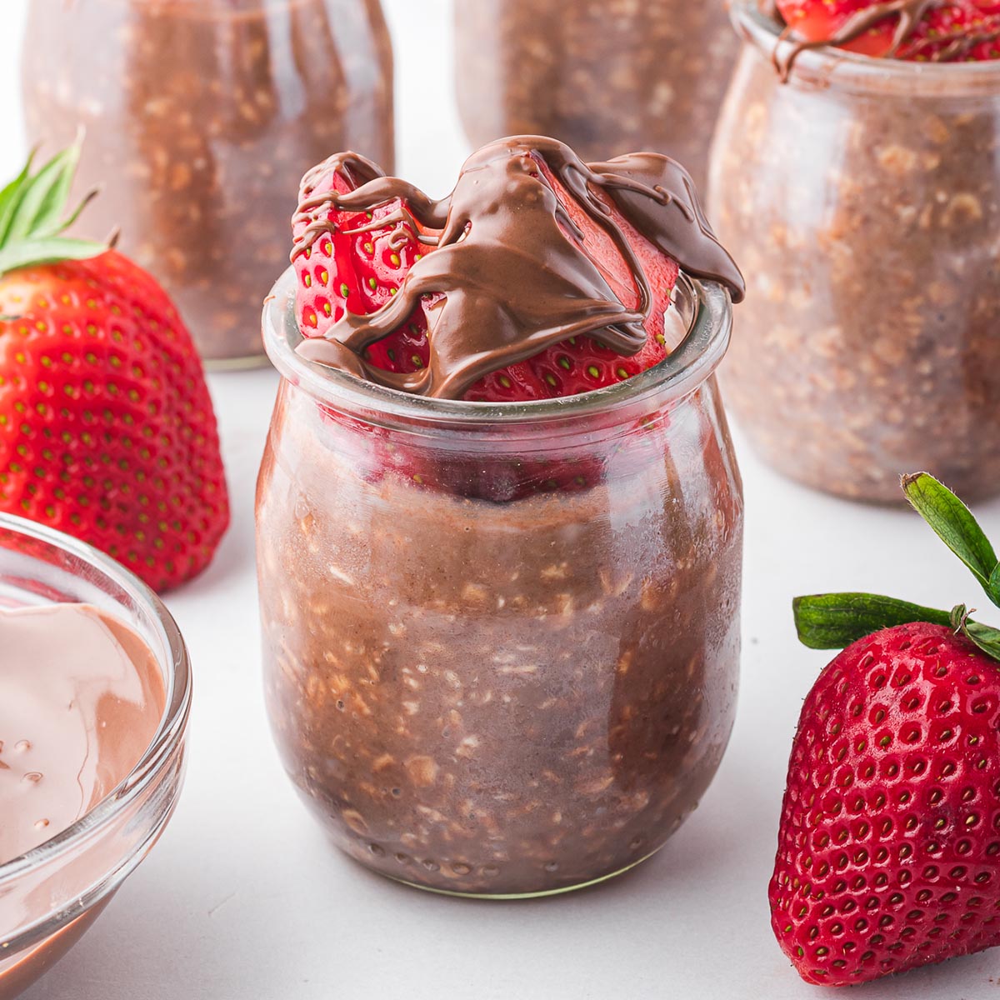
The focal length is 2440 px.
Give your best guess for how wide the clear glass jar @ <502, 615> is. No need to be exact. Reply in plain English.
About 0.07 metres.

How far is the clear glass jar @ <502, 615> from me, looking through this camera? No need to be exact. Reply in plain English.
0.33 metres from the camera.

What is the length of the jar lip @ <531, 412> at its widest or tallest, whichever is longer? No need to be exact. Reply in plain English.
Looks like 0.06 metres.

